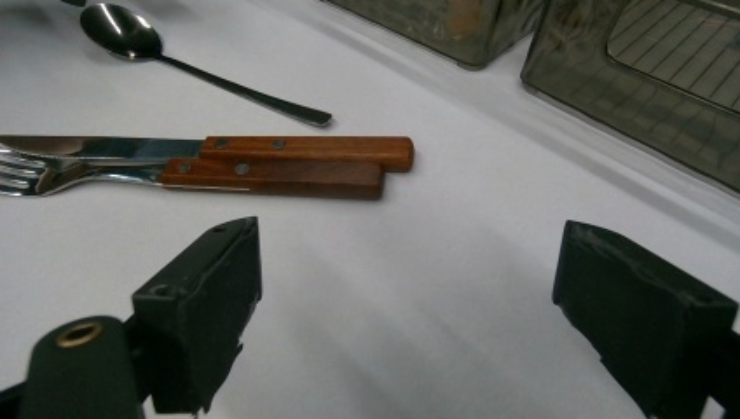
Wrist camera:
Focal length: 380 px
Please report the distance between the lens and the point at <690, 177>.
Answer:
That's 16.9 centimetres.
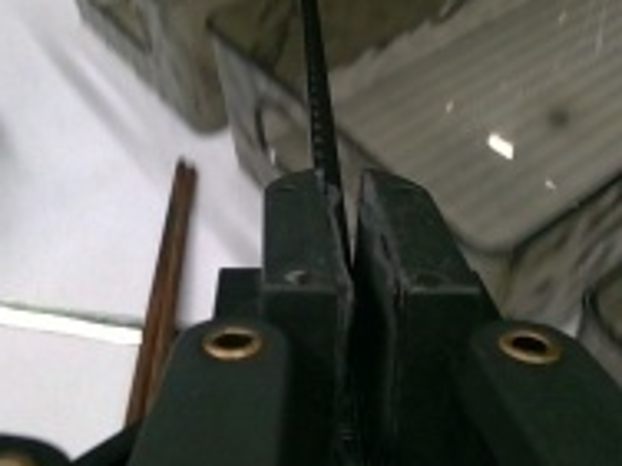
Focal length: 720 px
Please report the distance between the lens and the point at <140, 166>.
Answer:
That's 33.3 centimetres.
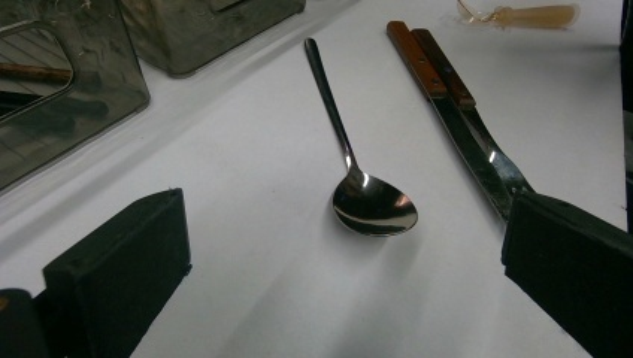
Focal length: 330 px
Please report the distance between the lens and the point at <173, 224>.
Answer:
That's 7.6 centimetres.
